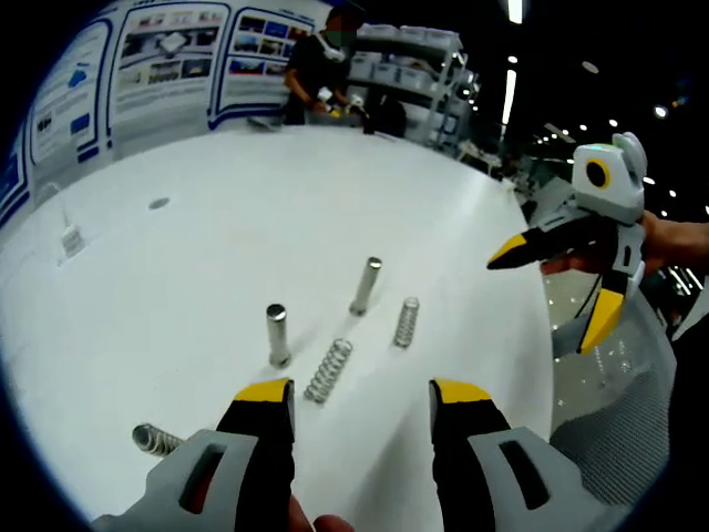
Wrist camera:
depth difference (pixel (369, 159) farther than pixel (278, 256)) = 45 centimetres
more distant of pixel (451, 307) / pixel (201, 128) = Pixel (201, 128)
less depth (pixel (168, 299) vs pixel (546, 167)) = Pixel (168, 299)
